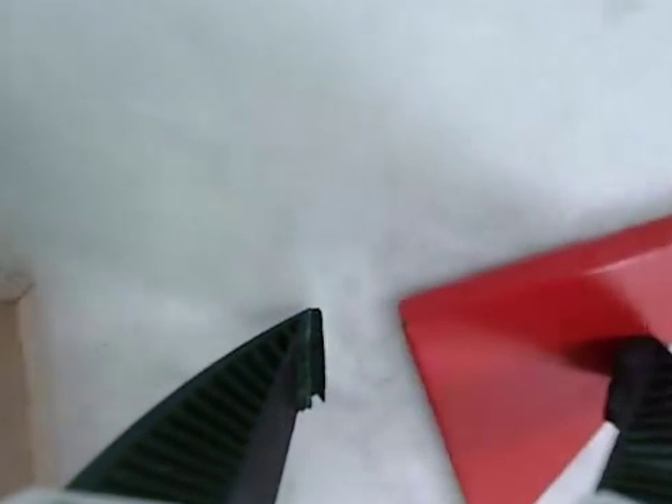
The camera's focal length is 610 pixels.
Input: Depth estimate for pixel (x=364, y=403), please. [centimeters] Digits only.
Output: 15
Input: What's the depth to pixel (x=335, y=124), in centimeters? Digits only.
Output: 11
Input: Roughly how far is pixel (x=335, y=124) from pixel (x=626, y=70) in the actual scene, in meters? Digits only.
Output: 0.05
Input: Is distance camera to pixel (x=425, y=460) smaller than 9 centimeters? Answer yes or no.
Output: no
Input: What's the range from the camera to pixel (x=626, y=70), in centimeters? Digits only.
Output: 11
